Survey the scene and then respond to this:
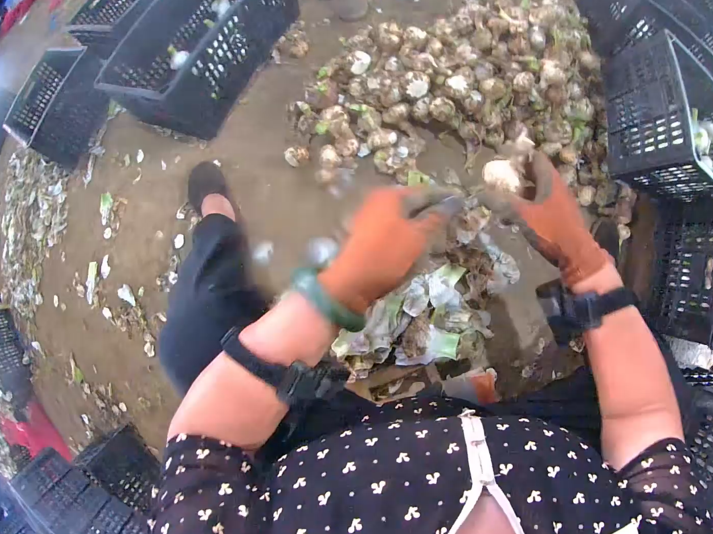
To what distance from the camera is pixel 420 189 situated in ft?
0.83

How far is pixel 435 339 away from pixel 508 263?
0.735 ft

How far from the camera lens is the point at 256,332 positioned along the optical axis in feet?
0.77

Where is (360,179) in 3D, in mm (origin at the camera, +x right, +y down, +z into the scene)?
(6, -180, 630)

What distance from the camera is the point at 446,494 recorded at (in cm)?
15.0

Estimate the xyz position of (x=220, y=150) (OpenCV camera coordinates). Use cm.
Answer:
(-31.8, -26.4, 63.9)

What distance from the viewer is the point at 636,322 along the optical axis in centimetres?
19.9

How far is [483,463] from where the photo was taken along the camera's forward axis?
0.545 ft

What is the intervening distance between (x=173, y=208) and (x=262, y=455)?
2.012 ft

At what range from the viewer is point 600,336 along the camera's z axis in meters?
0.22

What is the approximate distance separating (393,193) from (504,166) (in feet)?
0.42

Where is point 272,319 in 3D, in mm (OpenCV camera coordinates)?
(-66, 40, 237)

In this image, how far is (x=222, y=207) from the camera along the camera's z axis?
577 millimetres

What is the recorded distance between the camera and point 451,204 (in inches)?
10.03

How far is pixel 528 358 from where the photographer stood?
2.015ft
